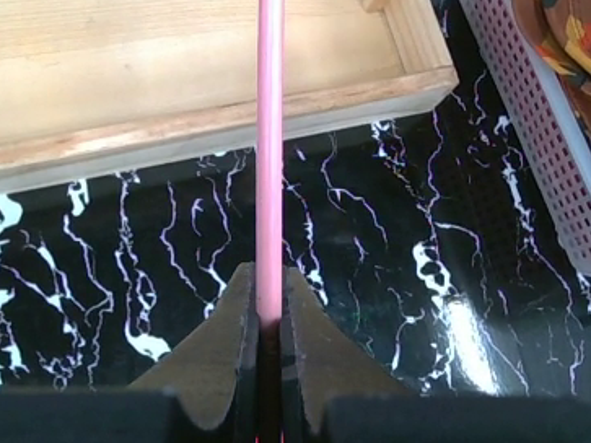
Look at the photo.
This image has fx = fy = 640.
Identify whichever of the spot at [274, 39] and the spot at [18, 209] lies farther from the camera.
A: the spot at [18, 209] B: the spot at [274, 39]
A
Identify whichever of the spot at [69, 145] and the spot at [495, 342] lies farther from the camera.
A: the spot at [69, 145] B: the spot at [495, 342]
B
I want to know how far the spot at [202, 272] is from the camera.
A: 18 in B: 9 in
A
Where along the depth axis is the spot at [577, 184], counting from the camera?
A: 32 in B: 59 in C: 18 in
C
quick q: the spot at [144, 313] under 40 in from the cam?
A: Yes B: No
A
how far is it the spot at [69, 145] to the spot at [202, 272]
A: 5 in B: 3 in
A
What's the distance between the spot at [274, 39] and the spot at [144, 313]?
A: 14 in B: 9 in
A
